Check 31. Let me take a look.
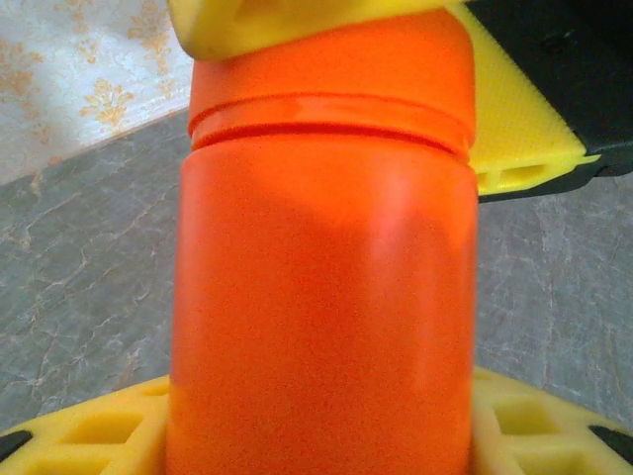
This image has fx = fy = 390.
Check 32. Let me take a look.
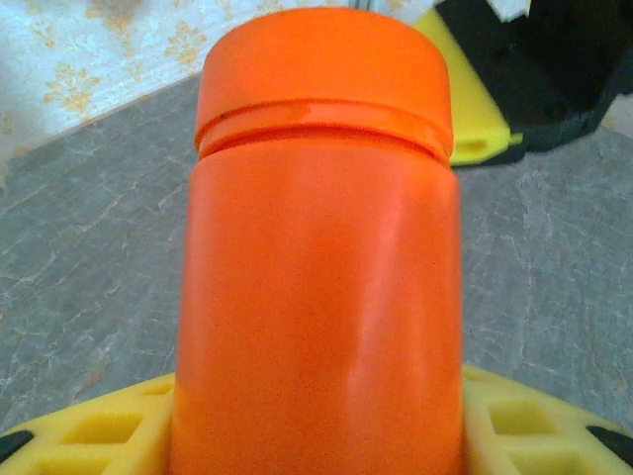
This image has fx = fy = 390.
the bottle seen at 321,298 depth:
5.3 cm.
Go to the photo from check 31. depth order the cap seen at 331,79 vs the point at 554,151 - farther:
The point at 554,151.
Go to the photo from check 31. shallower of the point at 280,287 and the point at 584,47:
The point at 280,287.
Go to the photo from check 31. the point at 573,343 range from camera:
31.6 cm.
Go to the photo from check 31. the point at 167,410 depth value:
6.7 cm.
